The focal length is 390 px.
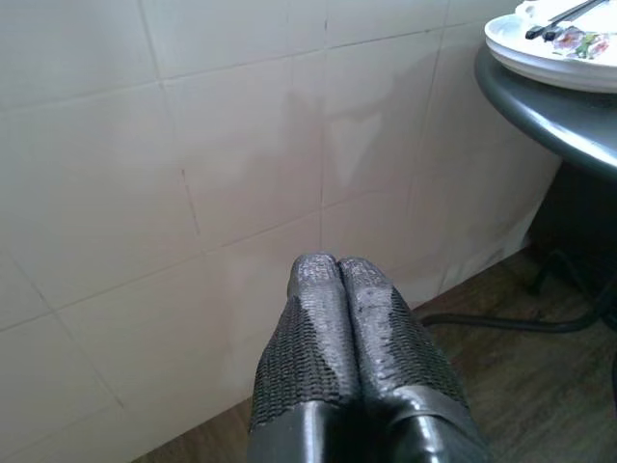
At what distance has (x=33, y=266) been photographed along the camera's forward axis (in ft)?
1.353

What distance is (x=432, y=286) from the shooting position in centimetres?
100.0

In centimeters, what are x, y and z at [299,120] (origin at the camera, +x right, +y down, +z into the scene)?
(-1.5, -13.5, 48.1)

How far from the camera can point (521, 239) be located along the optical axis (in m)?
1.145

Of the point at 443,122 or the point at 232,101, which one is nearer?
the point at 232,101

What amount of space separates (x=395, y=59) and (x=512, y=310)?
2.583 ft

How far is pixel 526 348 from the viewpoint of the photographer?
91.8 cm

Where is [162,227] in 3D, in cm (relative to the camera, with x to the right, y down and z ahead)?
(-17.8, -0.4, 46.8)

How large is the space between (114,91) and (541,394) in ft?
3.166

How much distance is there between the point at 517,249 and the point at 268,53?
3.437 feet

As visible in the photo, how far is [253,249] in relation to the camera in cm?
57.0

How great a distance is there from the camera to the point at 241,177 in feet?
1.595

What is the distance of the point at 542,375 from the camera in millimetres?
874

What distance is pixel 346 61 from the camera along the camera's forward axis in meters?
0.468

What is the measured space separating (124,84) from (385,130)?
350 mm

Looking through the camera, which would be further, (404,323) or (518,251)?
(518,251)

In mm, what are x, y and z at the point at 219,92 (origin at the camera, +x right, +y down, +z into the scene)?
(-96, -144, 407)

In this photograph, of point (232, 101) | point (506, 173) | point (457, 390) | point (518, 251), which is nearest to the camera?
point (457, 390)

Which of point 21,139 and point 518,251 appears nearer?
point 21,139

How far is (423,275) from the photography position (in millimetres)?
926

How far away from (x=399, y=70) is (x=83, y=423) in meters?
0.694

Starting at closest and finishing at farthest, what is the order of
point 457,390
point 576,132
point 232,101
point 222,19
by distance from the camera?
point 457,390 < point 576,132 < point 222,19 < point 232,101

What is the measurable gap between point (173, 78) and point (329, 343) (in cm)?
37.9
